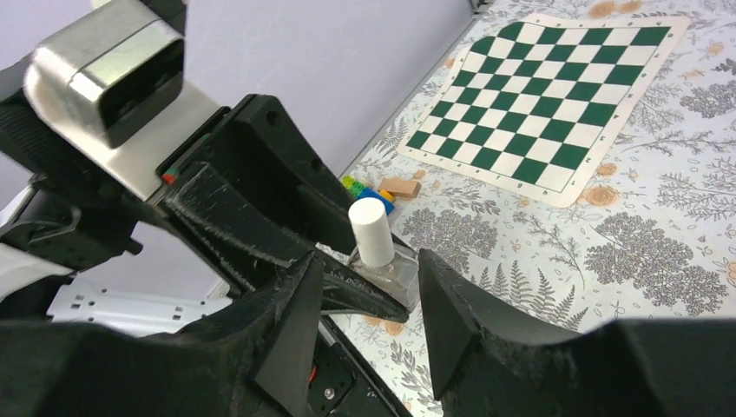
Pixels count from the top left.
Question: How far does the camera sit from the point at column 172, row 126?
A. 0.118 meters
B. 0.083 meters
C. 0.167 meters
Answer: C

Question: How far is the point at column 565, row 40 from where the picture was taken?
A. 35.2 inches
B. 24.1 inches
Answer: B

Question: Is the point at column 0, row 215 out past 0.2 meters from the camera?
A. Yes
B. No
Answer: A

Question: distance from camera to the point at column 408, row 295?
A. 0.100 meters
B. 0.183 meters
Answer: B

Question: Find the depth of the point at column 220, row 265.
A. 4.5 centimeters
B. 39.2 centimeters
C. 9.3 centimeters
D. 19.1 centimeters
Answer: D

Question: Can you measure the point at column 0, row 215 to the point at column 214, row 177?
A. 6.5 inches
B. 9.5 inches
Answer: B

